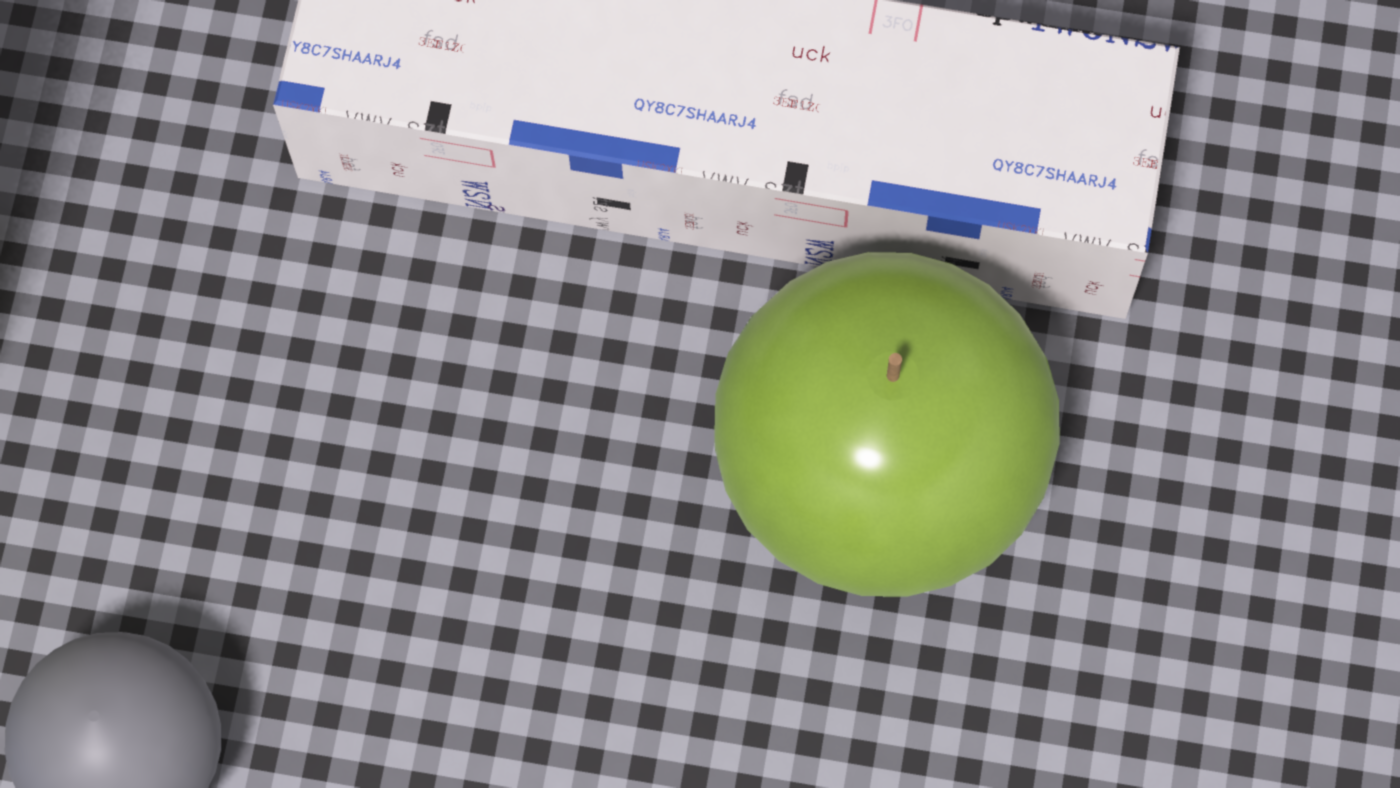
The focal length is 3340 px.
(1) Tell me how far into the scene the box seen at column 753, row 127 sits, measured from the camera. Report lengths in metres. Reply in plain English.
Solution: About 0.685 m.
(2) Pixel column 1095, row 41: more than 0.5 m from the lens or not? (yes/no)
Solution: yes
(3) The ball seen at column 113, row 718 — depth? Report lengths in metres. Reply in plain English.
Solution: Looks like 0.649 m.
(4) What's the z-distance of pixel column 1058, row 240 from the camera? Report lengths in metres. Reply in plain English.
Solution: I'd say 0.679 m.
(5) Find the depth of pixel column 529, row 22. Report lengths in metres. Reply in plain English.
Solution: Roughly 0.693 m from the viewpoint.
(6) Along the viewing direction, how far away is pixel column 484, row 71? Report lengths in metres. Reply in plain English.
Solution: The camera is 0.690 m from pixel column 484, row 71.
